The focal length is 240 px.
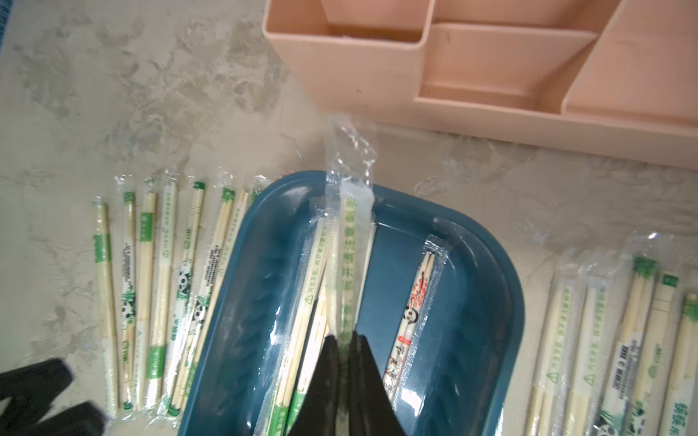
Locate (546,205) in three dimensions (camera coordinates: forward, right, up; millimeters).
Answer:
(178, 147, 7)

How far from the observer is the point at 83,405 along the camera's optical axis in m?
0.097

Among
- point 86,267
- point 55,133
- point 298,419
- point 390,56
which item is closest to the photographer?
point 298,419

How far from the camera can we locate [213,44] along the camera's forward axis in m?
0.251

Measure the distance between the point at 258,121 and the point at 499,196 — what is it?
0.216 meters

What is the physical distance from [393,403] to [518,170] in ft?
0.622

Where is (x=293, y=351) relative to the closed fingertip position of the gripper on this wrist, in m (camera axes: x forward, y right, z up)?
(0.110, -0.043, -0.055)

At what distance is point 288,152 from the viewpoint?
8.88 inches

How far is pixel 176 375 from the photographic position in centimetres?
23.2

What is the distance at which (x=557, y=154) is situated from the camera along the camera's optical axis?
179mm

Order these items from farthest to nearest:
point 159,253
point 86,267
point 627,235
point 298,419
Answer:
point 86,267, point 159,253, point 627,235, point 298,419

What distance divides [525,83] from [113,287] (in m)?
0.405

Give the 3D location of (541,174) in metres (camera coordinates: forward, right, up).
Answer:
(0.180, 0.145, 0.029)

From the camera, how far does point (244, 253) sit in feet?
0.535

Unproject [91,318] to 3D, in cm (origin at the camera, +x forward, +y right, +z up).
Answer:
(26.4, -27.2, -10.2)

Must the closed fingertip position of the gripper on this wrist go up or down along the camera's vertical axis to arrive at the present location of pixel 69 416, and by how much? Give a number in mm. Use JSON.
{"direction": "down", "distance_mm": 21}

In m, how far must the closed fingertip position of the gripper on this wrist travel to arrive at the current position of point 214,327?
0.108

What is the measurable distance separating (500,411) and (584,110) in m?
0.164

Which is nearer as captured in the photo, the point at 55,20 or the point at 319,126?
the point at 319,126

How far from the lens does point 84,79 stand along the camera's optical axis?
28.9cm

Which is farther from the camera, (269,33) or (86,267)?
(86,267)

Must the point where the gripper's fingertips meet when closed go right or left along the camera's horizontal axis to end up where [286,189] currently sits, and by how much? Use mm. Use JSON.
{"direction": "left", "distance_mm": 37}

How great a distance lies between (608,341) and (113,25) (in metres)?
0.541

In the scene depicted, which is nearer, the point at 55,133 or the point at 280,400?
the point at 280,400

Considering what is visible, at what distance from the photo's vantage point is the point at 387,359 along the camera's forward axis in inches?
7.60

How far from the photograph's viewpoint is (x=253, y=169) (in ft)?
0.762

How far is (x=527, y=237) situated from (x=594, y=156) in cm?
7.0
